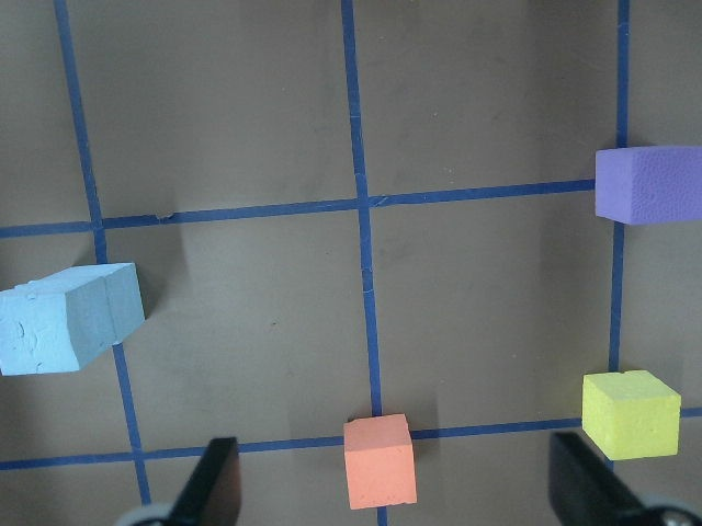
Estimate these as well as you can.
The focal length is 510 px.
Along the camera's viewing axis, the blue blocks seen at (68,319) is 0.36 m out.
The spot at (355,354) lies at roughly 0.50 m from the camera.
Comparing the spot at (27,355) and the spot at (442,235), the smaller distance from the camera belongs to the spot at (27,355).
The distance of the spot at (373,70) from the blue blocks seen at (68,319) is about 0.31 m.
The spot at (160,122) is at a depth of 0.45 m.
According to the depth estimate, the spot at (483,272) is 0.48 m from the camera.
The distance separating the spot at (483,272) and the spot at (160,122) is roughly 0.32 m.
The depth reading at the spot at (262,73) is 0.44 m.
